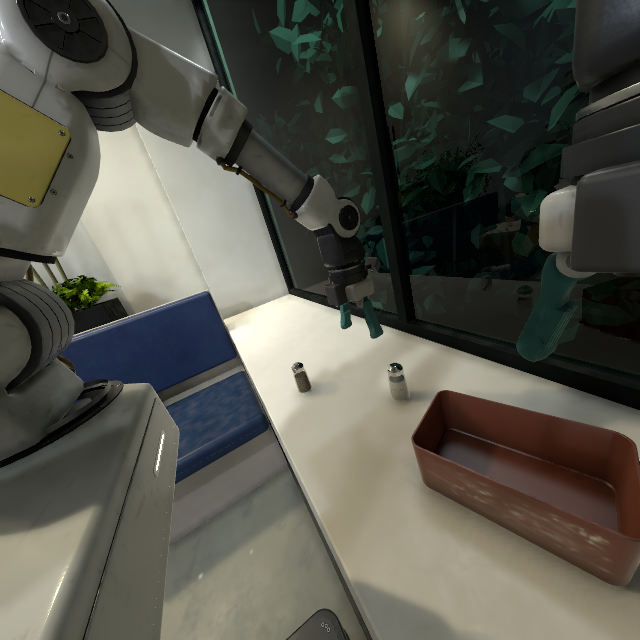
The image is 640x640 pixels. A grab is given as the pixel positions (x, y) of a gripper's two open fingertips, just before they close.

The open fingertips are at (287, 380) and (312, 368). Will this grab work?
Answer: Yes

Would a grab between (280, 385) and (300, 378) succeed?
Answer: No

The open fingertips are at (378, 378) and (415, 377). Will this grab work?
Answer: Yes

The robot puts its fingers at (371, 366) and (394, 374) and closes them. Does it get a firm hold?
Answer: No

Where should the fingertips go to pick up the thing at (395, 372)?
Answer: [[384, 372], [409, 382]]

